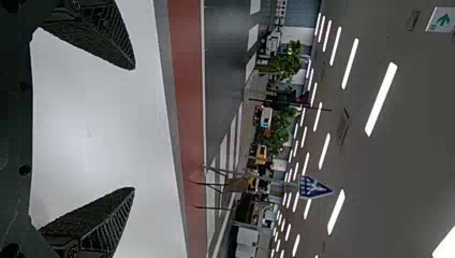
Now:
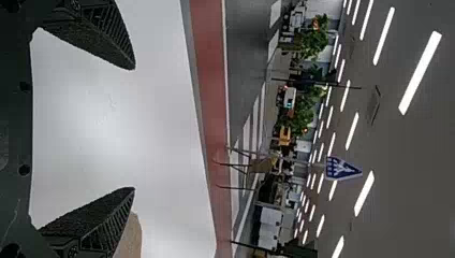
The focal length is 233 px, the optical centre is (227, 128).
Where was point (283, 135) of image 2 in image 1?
[260, 155]
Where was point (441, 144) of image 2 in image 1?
[401, 164]
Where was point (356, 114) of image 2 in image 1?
[328, 135]
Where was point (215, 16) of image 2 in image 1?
[194, 39]
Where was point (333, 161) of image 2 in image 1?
[306, 180]
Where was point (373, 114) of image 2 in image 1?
[343, 135]
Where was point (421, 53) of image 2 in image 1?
[381, 80]
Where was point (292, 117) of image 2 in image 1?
[268, 136]
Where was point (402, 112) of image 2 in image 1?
[368, 134]
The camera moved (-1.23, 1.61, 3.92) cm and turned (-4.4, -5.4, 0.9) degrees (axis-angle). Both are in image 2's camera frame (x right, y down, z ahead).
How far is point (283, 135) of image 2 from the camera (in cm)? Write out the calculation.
Same point in image 1: (260, 155)
Lens distortion: small
Without the rotation = (260, 155) rotated by (4.4, 5.4, -0.9) degrees = (283, 137)
Disparity in y = 137 − 135 = 2 px, too small to triangulate
Estimated depth ≈ 840.8 cm
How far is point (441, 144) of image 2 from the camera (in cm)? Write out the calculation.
Same point in image 1: (401, 164)
Lens distortion: small
Without the rotation = (401, 164) rotated by (4.4, 5.4, -0.9) degrees = (437, 145)
Disparity in x = 437 − 441 = -4 px, too small to triangulate
Estimated depth ≈ 270.3 cm
